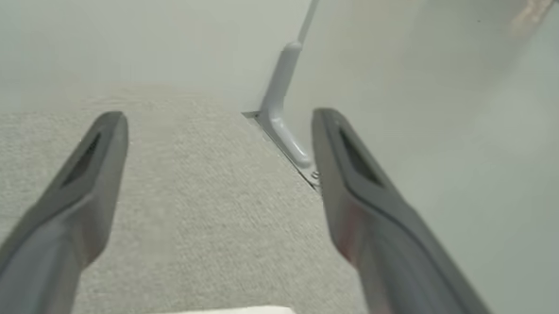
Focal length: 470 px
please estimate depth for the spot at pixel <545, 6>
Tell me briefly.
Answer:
The spot at pixel <545, 6> sits 3.08 metres from the camera.
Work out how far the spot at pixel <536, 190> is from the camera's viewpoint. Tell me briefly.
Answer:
The camera sees the spot at pixel <536, 190> at a depth of 1.42 metres.
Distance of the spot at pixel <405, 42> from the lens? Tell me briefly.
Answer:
Along the camera's viewing axis, the spot at pixel <405, 42> is 1.91 metres out.
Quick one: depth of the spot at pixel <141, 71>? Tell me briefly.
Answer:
The depth of the spot at pixel <141, 71> is 0.71 metres.
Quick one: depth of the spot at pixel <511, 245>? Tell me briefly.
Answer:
Measured from the camera, the spot at pixel <511, 245> is 1.18 metres away.
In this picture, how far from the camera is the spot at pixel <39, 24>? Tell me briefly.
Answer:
The depth of the spot at pixel <39, 24> is 0.56 metres.
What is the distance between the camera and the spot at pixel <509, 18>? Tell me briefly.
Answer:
Seen from the camera, the spot at pixel <509, 18> lies at a depth of 2.62 metres.
